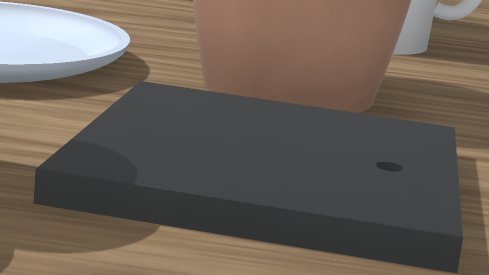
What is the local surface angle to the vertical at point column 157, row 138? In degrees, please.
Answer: 90°
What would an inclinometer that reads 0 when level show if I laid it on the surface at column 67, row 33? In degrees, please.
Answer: 28°
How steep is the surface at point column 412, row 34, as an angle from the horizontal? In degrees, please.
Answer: 88°
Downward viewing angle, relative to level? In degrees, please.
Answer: 17°
